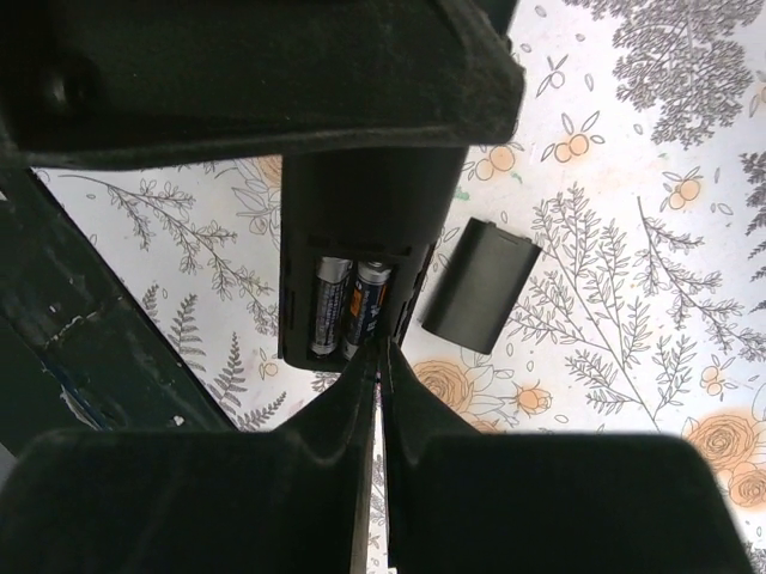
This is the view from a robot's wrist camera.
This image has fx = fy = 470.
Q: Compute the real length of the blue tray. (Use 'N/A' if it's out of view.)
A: N/A
